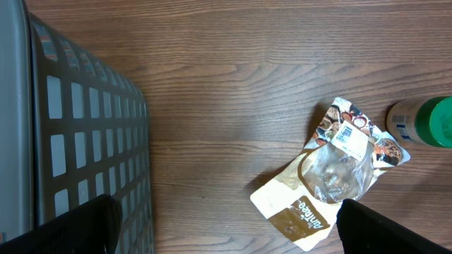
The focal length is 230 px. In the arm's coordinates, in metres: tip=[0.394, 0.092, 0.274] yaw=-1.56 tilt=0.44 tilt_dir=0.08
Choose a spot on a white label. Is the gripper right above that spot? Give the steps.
White label: at (350, 140)
Spot straight below the gripper: (232, 145)
Offset right in the image ≈ 0.166 m
Offset up in the image ≈ 0.012 m
Image right, in the arm's axes = (cos(yaw), sin(yaw)) = (cos(-1.56), sin(-1.56)) = (0.011, -1.000)
Image up, in the arm's axes = (-sin(yaw), cos(yaw)) = (1.000, 0.011)
Move = offset right × image right + offset up × image up = 0.166 × (0.011, -1.000) + 0.012 × (1.000, 0.011) = (0.014, -0.166) m
Target = tip + move = (0.394, 0.092) + (0.014, -0.166) = (0.408, -0.074) m
Distance to move = √(0.014² + (-0.166)²) = 0.167 m
Lined up (within 0.02 m)? 0.167 ≥ 0.02, so no
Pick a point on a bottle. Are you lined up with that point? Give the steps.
Bottle: at (419, 116)
Spot straight below the gripper: (232, 145)
Offset right in the image ≈ 0.243 m
Offset up in the image ≈ 0.045 m
Image right, in the arm's axes = (cos(yaw), sin(yaw)) = (cos(-1.56), sin(-1.56)) = (0.011, -1.000)
Image up, in the arm's axes = (-sin(yaw), cos(yaw)) = (1.000, 0.011)
Move = offset right × image right + offset up × image up = 0.243 × (0.011, -1.000) + 0.045 × (1.000, 0.011) = (0.048, -0.243) m
Target = tip + move = (0.394, 0.092) + (0.048, -0.243) = (0.442, -0.151) m
Distance to move = √(0.048² + (-0.243)²) = 0.248 m
Lined up (within 0.02 m)? 0.248 ≥ 0.02, so no
